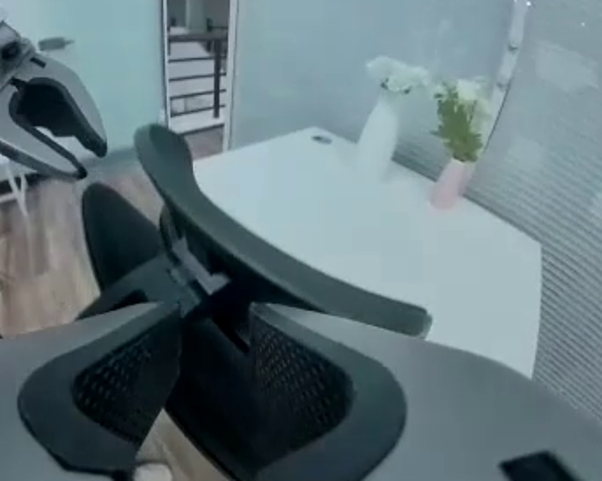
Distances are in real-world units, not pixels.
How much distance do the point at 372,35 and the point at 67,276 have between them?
158.7cm

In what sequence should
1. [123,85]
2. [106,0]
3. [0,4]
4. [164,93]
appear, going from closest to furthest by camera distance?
[0,4], [106,0], [123,85], [164,93]

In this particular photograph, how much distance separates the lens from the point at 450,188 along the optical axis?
2.254 ft

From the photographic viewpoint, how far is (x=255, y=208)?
1.844ft

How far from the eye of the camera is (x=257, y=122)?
3.767ft

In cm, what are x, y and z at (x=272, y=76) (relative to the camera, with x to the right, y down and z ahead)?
(-8.4, -67.2, 96.5)

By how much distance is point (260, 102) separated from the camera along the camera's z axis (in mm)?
1080

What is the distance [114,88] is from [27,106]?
5.485 feet

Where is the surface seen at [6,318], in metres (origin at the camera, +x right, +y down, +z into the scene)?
(-1.179, 0.445, 0.704)

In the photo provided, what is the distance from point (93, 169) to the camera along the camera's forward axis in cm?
148.1

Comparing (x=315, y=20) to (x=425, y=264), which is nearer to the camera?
(x=425, y=264)

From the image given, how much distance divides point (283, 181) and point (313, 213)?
125 millimetres

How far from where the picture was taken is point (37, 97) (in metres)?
0.143

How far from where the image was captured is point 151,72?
1381 millimetres

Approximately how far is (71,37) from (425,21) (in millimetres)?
1783

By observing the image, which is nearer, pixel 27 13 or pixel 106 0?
pixel 27 13

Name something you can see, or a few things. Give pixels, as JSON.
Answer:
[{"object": "chair", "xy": [250, 230]}]

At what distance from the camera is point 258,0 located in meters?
0.795
